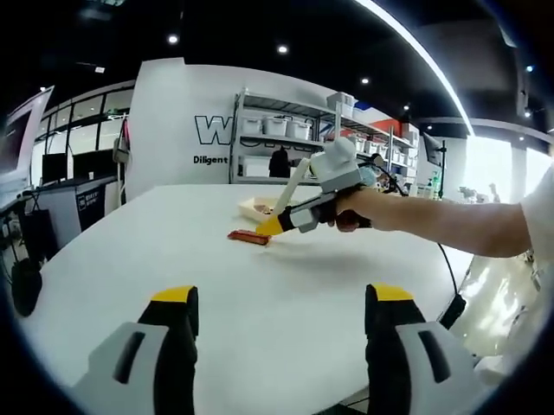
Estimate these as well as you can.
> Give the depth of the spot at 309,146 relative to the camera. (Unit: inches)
108.9 inches
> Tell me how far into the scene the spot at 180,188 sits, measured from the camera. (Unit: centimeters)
91.0 centimeters
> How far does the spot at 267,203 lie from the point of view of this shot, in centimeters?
59.0 centimeters
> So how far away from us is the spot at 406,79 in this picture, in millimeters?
2196 millimeters
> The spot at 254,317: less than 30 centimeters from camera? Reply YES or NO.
YES
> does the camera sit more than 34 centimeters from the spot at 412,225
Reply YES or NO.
NO
